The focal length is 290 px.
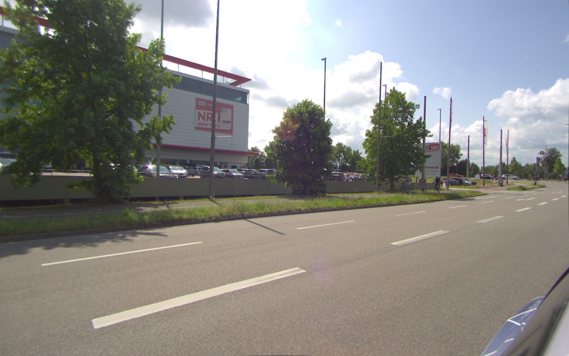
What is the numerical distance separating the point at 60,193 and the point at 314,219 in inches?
583

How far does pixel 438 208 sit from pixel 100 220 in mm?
15084

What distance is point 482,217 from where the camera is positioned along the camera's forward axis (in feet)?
38.9

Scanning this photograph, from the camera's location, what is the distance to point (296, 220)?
34.0ft

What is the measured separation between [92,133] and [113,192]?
3.42 m

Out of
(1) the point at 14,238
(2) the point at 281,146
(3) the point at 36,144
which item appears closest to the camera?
(1) the point at 14,238

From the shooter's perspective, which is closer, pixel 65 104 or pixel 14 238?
pixel 14 238

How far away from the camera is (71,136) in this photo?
400 inches

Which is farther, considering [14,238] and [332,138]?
[332,138]

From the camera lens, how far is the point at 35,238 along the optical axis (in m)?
7.02

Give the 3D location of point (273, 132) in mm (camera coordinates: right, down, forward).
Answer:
(-527, -3041, 21864)

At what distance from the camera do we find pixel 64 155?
1337 cm

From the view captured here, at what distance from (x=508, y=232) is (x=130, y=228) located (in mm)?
10781

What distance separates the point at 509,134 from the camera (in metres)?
58.7

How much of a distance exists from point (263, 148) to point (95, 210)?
1191 cm

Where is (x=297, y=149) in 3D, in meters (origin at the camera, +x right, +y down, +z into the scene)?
(1.16, -1.70, 20.85)

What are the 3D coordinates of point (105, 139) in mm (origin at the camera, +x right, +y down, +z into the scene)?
(-6697, -1291, 11255)

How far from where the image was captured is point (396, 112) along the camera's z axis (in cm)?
2837

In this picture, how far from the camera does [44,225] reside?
24.6 feet

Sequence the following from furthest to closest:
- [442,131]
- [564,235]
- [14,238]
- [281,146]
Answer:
[442,131]
[281,146]
[564,235]
[14,238]

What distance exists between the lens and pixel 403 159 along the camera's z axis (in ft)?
91.1

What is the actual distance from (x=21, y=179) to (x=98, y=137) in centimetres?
500

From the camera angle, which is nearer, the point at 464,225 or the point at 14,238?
the point at 14,238
